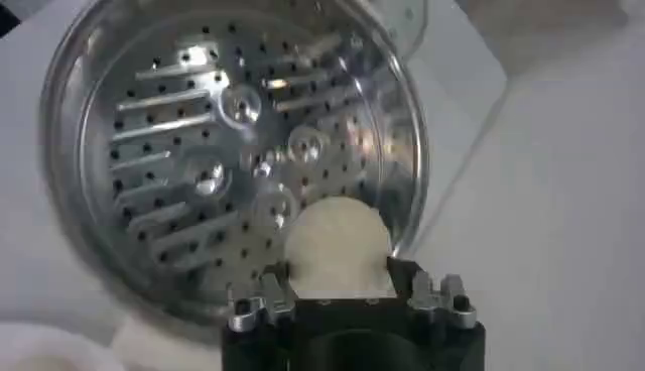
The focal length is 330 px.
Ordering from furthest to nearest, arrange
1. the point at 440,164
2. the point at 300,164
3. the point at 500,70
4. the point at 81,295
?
the point at 500,70 → the point at 440,164 → the point at 81,295 → the point at 300,164

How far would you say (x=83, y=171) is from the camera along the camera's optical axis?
243 millimetres

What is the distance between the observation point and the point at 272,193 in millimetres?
320

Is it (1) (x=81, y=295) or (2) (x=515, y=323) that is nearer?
(1) (x=81, y=295)

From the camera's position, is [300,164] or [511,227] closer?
[300,164]

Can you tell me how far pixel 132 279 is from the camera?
254 mm

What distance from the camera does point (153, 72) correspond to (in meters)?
0.28

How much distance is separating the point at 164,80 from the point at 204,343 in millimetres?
216

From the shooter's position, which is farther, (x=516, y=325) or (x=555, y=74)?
(x=555, y=74)

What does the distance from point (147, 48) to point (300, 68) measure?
0.460ft

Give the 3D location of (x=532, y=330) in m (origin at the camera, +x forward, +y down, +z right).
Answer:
(0.430, 0.185, 0.275)

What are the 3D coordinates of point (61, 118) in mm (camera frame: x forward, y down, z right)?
(203, -45, -164)

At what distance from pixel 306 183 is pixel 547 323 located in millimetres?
370

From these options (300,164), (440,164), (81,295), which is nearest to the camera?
(300,164)

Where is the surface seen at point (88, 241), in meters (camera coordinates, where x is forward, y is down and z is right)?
(0.221, 0.035, -0.161)

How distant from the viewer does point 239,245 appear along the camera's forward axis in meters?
0.31

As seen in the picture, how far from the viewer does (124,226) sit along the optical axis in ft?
0.87

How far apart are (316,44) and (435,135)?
1.133 ft

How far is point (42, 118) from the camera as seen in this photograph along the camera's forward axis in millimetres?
188

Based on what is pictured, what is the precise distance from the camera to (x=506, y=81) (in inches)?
27.50

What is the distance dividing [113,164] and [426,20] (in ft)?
1.90

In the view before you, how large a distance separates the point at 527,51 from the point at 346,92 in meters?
0.61

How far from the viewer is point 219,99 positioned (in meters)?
0.30
